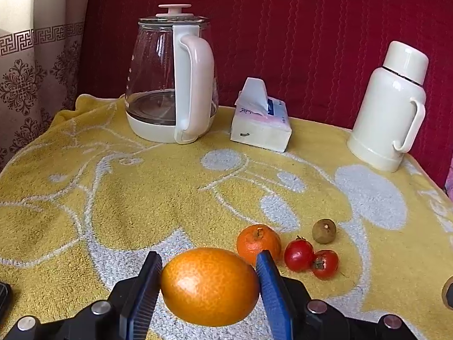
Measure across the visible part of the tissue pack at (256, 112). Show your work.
True size ≈ 8.6 cm
Opposite edges: (235, 107), (288, 120)
Size in pixels = sqrt((288 - 235)^2 + (120 - 107)^2) = 55 px
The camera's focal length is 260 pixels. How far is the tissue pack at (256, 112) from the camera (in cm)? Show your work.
Depth = focal length * true size / size in pixels = 260 * 8.6 / 55 = 40.7 cm
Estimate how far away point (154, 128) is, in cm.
37.0
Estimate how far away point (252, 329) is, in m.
0.177
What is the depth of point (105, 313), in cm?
7.3
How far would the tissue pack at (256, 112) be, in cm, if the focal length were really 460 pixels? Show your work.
Depth = focal length * true size / size in pixels = 460 * 8.6 / 55 = 71.9 cm
